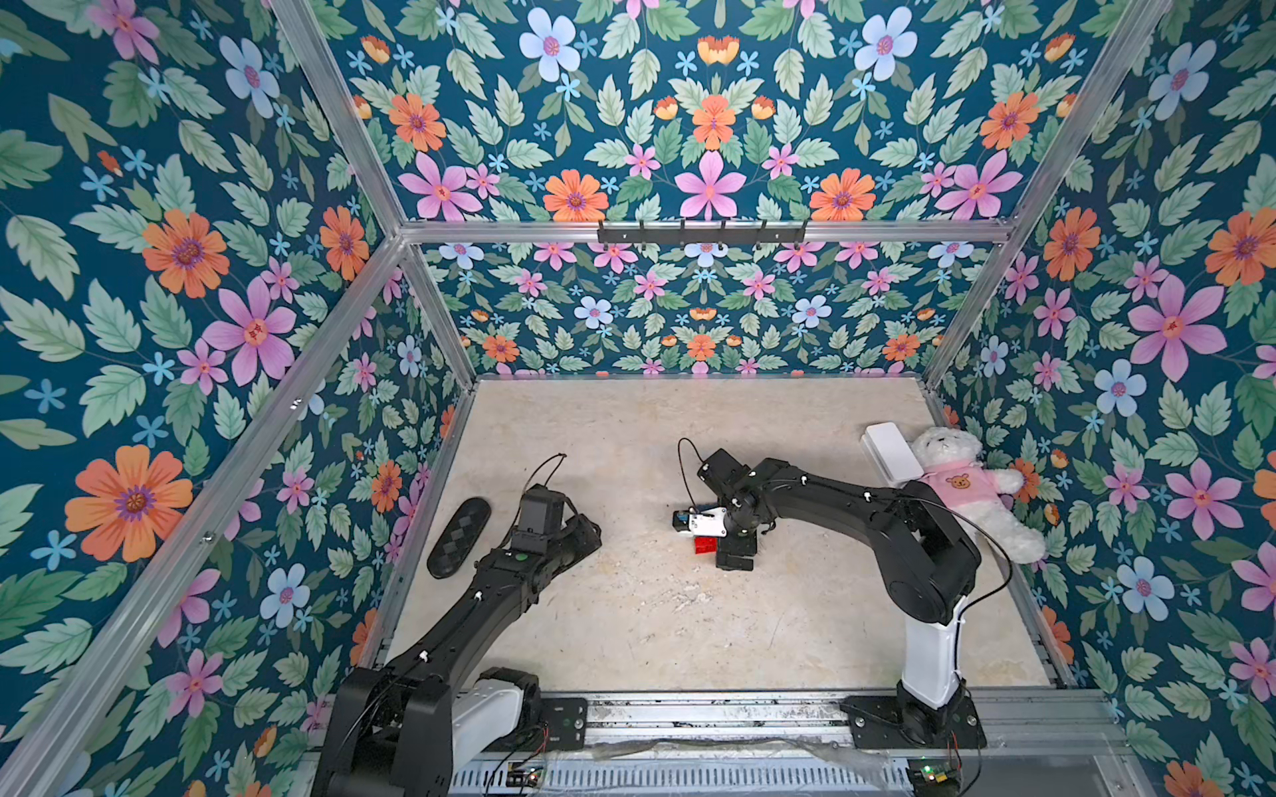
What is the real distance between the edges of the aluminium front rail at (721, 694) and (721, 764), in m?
0.093
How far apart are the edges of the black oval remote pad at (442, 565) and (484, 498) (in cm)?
14.3
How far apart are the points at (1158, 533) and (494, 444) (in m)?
1.182
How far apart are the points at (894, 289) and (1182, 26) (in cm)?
52.0
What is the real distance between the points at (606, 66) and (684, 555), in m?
0.827
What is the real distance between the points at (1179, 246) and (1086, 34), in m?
0.354
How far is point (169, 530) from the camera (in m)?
0.540
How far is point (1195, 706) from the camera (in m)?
0.647
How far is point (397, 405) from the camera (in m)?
0.992
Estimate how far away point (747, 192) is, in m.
0.902
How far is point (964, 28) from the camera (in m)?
0.713
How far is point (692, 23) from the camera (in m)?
0.703
